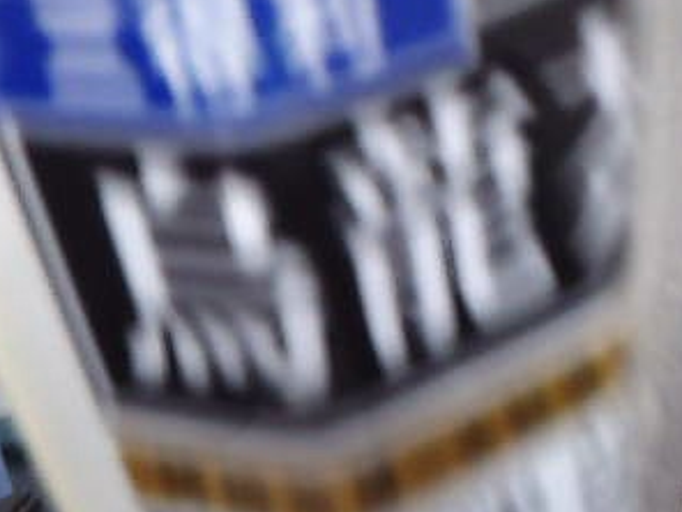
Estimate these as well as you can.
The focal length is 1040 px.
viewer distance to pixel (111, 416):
0.088 metres
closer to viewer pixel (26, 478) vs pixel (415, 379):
pixel (415, 379)
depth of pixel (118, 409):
0.087 metres
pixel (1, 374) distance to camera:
0.095 metres
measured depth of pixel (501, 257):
0.082 metres
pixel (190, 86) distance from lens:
0.068 metres
